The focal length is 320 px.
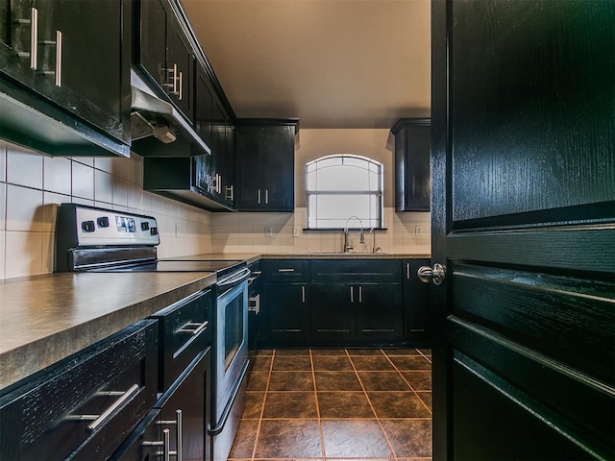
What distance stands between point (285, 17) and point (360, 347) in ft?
8.91

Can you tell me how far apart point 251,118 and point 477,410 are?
3.11m

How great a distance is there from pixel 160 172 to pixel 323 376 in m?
1.84

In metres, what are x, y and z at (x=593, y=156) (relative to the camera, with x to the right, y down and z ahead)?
(0.43, -0.11, 0.48)

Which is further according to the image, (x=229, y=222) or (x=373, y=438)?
(x=229, y=222)

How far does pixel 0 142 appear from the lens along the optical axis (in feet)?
3.35

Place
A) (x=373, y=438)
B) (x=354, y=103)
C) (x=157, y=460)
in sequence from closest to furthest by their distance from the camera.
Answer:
(x=157, y=460) < (x=373, y=438) < (x=354, y=103)

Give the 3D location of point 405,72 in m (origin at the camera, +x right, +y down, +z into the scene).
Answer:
(0.76, -1.24, 2.49)

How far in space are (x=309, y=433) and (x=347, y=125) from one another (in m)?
2.94

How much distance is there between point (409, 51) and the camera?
223 cm

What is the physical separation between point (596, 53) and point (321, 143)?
326 centimetres

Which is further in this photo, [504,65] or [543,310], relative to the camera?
[504,65]

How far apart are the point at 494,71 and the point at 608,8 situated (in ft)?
0.82

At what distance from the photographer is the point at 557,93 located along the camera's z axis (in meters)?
0.55

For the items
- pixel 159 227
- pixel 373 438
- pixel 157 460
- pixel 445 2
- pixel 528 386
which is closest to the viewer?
pixel 528 386

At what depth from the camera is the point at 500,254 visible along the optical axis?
688 mm

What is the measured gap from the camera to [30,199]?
1.14 m

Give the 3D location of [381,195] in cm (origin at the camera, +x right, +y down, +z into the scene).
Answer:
(84, -40, 365)

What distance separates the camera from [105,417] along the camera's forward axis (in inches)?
21.3

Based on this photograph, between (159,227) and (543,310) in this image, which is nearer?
(543,310)

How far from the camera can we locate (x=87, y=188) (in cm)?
145

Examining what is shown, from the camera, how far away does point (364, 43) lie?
2150 mm

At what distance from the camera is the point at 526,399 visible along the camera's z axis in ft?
1.99
